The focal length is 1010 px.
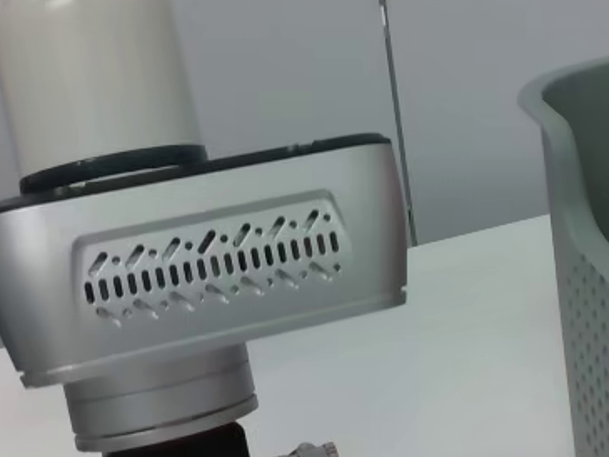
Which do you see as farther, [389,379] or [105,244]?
[389,379]

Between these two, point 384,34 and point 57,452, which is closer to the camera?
point 57,452

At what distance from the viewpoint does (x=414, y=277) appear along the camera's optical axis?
68.3cm

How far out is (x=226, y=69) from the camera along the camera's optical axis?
75.8 centimetres

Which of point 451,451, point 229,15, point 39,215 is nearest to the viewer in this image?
point 39,215

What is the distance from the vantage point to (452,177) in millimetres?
806

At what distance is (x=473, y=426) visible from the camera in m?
0.522

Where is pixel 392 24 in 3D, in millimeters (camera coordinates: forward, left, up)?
(753, -66, 153)

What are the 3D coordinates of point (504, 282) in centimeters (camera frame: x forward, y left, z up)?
(65.7, -13.1, -3.5)

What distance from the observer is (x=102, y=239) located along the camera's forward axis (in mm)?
269

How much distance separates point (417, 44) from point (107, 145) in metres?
0.493

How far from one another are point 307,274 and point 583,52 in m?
0.555

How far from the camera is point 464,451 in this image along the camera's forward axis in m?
0.504

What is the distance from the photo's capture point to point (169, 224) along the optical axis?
0.272 metres

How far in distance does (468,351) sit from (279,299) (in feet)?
1.083

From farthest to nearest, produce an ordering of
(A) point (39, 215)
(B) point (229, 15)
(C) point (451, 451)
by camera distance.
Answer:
(B) point (229, 15)
(C) point (451, 451)
(A) point (39, 215)

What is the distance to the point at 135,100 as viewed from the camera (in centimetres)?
30.6

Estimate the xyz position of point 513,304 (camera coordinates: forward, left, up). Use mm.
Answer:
(628, -130, -47)

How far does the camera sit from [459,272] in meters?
0.680

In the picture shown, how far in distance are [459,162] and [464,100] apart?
0.166 feet

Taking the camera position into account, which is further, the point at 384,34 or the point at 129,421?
the point at 384,34

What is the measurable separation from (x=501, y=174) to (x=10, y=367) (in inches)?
15.76

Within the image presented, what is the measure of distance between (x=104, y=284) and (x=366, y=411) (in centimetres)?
30.5
